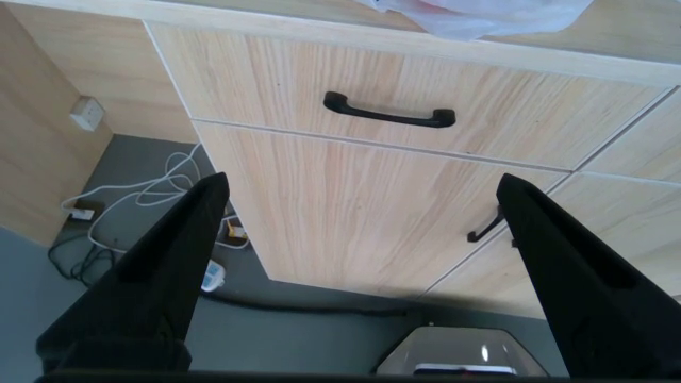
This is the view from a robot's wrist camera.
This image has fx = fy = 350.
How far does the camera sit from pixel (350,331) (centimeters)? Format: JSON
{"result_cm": 99.1}

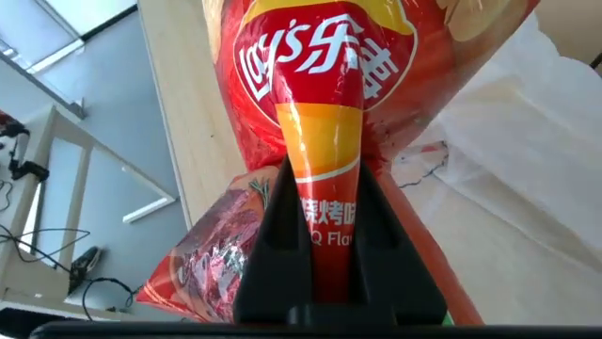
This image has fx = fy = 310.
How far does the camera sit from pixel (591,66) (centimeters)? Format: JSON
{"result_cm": 26.8}

